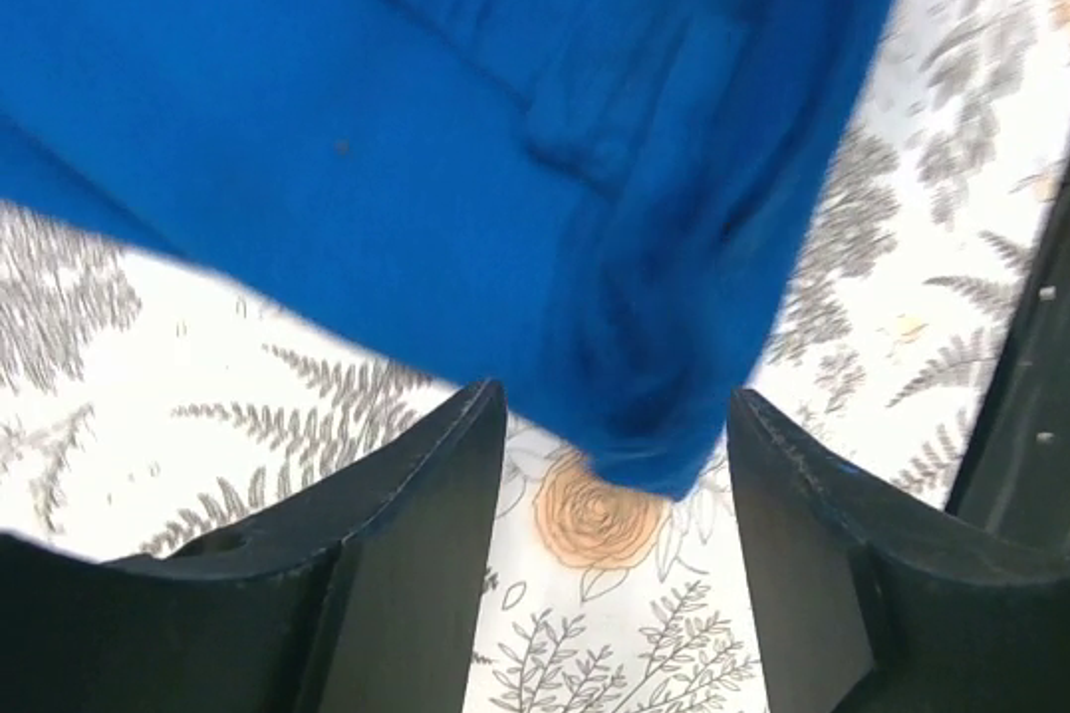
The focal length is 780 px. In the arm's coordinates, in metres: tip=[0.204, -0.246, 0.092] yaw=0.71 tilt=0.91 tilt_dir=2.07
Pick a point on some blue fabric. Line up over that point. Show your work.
Blue fabric: at (497, 94)
Where the gripper would land: (545, 373)
Offset right in the picture ~ -0.014 m
Offset up in the picture ~ 0.078 m
Picture right, in the arm's axes = (cos(yaw), sin(yaw)) = (cos(0.71), sin(0.71)) = (0.758, 0.652)
Picture up, in the arm's axes = (-sin(yaw), cos(yaw)) = (-0.652, 0.758)
Move = offset right * picture right + offset up * picture up = -0.014 * (0.758, 0.652) + 0.078 * (-0.652, 0.758) = (-0.061, 0.050) m
Target = tip + move = (0.204, -0.246) + (-0.061, 0.050) = (0.143, -0.196) m
Distance to move = sqrt((-0.061)**2 + 0.050**2) = 0.079 m
Lined up to begin with (within 0.02 m)? 0.079 >= 0.02, so no
